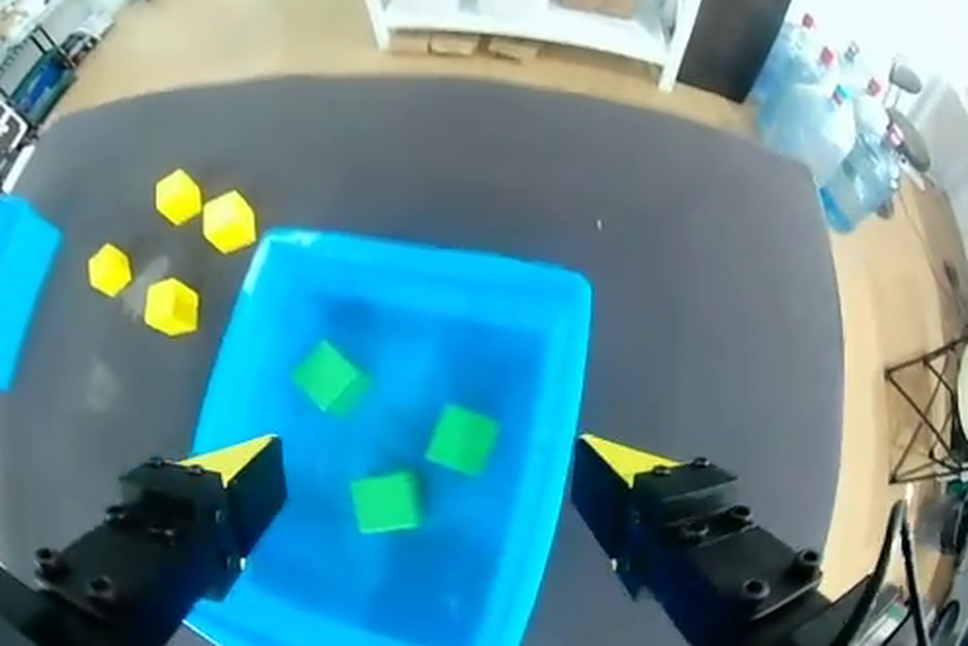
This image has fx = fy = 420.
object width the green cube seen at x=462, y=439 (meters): 0.030
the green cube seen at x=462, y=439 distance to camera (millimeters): 202
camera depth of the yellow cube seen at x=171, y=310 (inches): 9.9
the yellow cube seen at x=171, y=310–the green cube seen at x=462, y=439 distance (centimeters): 22.2
